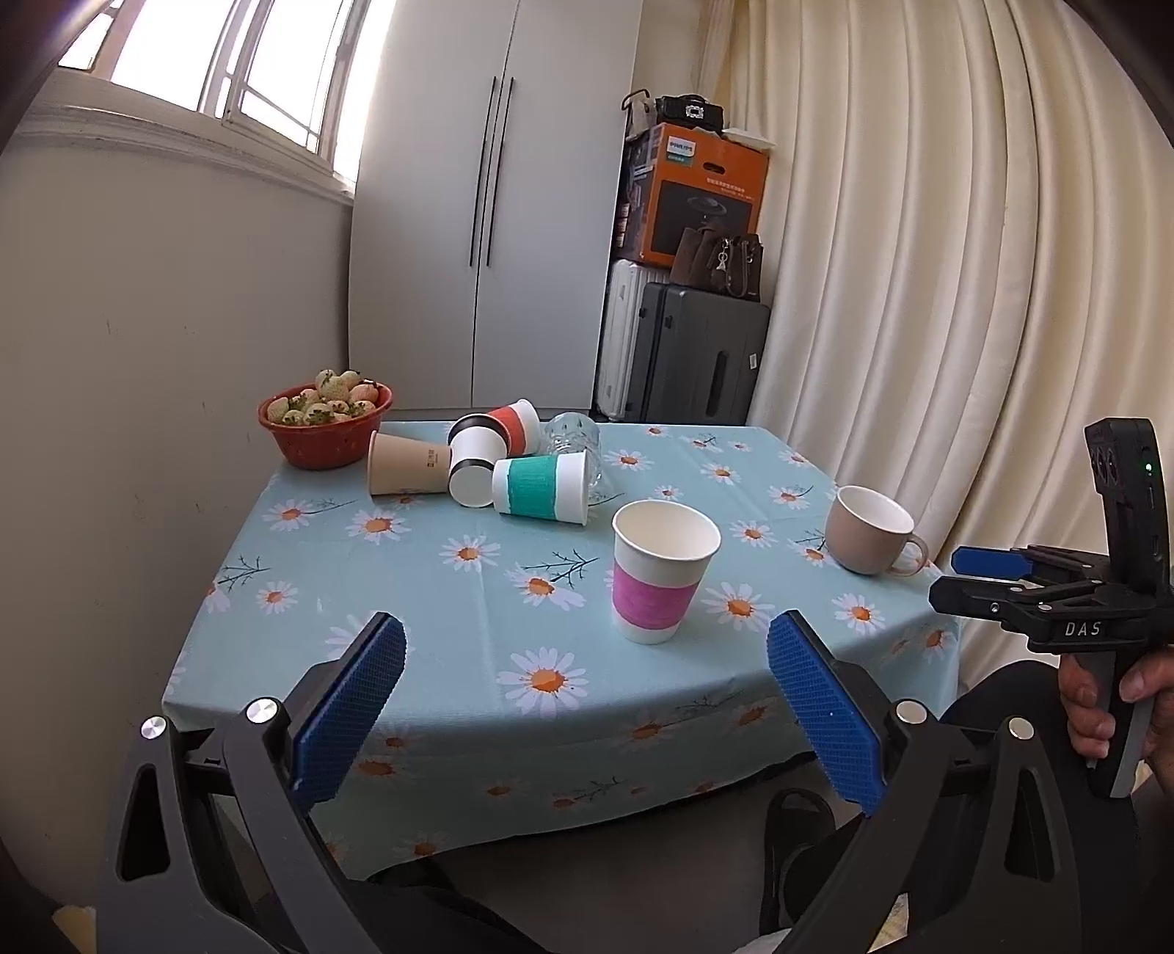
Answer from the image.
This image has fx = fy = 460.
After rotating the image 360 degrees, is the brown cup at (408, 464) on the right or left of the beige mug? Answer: left
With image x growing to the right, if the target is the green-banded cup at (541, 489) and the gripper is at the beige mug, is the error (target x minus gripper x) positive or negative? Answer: negative
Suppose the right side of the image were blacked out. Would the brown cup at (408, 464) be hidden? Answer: no
